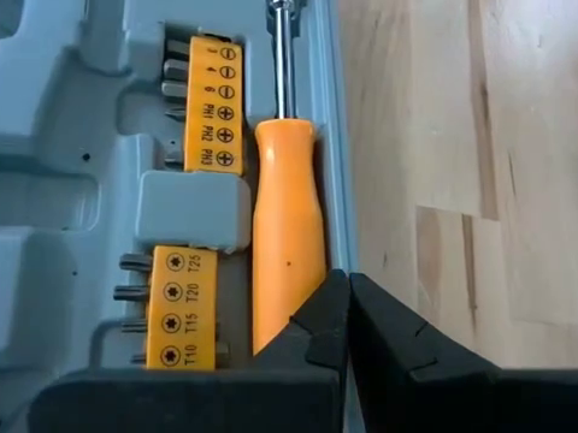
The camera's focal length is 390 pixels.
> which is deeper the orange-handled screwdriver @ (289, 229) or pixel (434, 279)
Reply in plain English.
Pixel (434, 279), I'd say.
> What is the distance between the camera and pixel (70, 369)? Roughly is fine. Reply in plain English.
Roughly 10 cm from the viewpoint.
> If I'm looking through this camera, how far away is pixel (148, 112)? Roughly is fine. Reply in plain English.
Looks like 13 cm.
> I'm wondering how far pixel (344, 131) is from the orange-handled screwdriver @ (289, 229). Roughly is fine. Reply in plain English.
It's about 4 cm.
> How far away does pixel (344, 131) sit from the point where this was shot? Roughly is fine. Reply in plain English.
Maybe 13 cm.
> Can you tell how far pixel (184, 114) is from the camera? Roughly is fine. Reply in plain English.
Pixel (184, 114) sits about 13 cm away.
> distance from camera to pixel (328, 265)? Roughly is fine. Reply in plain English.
Depth: 11 cm.
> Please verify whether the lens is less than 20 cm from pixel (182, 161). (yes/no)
Yes.
